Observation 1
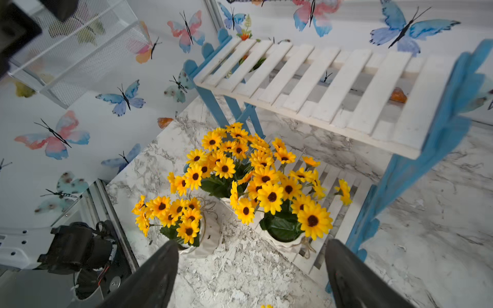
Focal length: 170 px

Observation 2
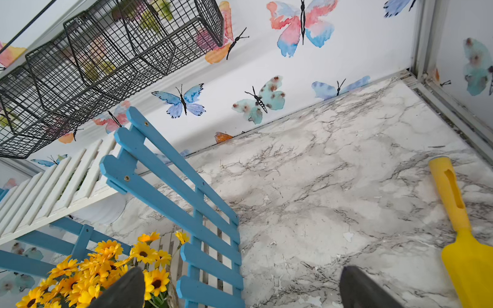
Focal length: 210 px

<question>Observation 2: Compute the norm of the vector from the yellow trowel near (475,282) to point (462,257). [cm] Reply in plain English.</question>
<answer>Straight-line distance, the yellow trowel near (475,282) to point (462,257): 3.0 cm.</answer>
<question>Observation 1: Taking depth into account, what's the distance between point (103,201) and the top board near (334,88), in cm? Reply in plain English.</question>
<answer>The straight-line distance between point (103,201) and the top board near (334,88) is 74.1 cm.</answer>
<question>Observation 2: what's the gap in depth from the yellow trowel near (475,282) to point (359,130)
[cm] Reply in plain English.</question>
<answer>The camera's distance to point (359,130) is greater than its distance to the yellow trowel near (475,282) by 21.0 cm.</answer>
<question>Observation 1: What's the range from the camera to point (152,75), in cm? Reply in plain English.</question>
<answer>In camera coordinates, point (152,75) has a depth of 65.3 cm.</answer>
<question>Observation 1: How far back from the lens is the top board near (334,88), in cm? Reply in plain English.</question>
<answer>The z-distance from the camera to the top board near (334,88) is 17.0 cm.</answer>
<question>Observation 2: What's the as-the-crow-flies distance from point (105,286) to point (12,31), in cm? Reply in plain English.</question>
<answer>The straight-line distance between point (105,286) and point (12,31) is 53.6 cm.</answer>
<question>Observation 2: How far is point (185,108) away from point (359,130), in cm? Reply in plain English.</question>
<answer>Measured point to point, point (185,108) and point (359,130) are 43.5 cm apart.</answer>
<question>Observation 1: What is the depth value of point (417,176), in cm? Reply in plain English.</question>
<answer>The distance between the camera and point (417,176) comes out to 14.0 cm.</answer>
